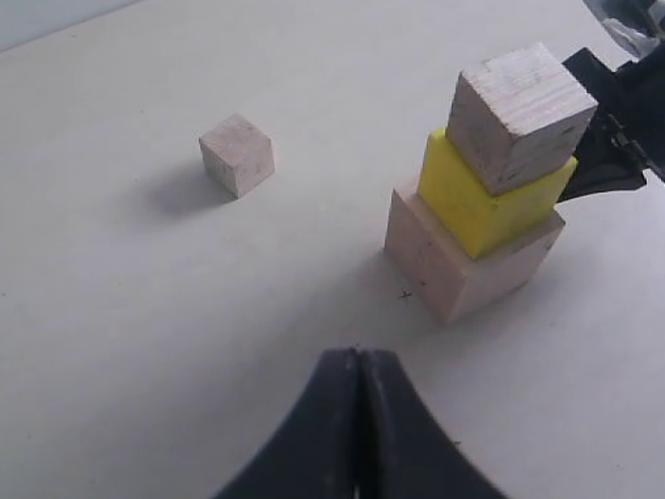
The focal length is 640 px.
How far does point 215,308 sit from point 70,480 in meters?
0.134

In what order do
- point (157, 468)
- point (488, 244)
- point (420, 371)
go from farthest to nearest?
point (420, 371) → point (157, 468) → point (488, 244)

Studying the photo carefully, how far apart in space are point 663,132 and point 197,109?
0.359 metres

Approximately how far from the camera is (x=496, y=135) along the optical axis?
0.310 m

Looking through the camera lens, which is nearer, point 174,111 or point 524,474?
point 524,474

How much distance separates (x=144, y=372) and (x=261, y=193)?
0.523ft

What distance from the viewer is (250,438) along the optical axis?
415 mm

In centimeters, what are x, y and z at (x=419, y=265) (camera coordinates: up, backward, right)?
(-1.1, -43.5, 5.9)

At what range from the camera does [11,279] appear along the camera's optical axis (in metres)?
0.466

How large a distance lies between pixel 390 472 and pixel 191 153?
0.474 metres

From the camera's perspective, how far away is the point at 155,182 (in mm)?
510

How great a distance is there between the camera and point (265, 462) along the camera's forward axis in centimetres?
8.0

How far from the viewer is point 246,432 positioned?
417mm

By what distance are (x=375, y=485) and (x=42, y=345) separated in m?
0.410

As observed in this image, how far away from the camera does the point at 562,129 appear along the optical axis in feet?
1.021

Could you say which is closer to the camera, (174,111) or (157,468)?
(157,468)

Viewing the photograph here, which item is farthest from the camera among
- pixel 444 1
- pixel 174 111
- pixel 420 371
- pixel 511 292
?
pixel 444 1

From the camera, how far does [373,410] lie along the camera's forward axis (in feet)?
0.308

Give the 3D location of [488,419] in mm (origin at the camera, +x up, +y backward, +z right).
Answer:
(-111, -424, 102)

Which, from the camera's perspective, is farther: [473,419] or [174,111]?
[174,111]

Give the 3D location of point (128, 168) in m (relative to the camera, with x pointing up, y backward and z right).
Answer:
(0.064, -0.516, -0.160)

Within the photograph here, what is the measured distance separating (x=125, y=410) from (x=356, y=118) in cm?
29.1

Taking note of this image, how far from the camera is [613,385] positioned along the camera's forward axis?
43.7 centimetres
